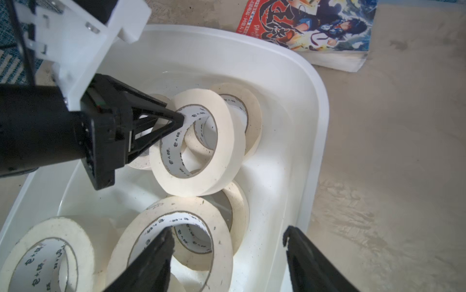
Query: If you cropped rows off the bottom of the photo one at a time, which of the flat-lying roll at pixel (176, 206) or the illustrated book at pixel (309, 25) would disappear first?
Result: The flat-lying roll.
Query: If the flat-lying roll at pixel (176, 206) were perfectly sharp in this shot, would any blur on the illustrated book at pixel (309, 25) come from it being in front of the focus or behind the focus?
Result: Behind the focus.
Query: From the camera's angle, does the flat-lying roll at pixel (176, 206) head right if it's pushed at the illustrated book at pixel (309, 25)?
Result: Yes.
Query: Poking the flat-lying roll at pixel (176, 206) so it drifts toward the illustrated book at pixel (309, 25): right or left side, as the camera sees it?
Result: Left.
